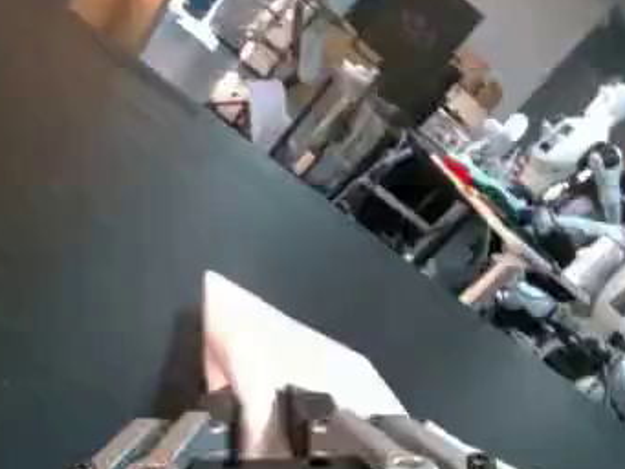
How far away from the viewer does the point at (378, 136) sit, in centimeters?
That's 235.8 centimeters.
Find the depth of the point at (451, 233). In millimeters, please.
The point at (451, 233) sits about 2586 millimeters away.
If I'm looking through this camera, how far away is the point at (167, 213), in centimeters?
Depth: 37.3 centimeters.
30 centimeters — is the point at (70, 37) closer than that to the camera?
no
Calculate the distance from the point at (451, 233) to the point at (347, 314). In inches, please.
It comes to 86.8 inches.
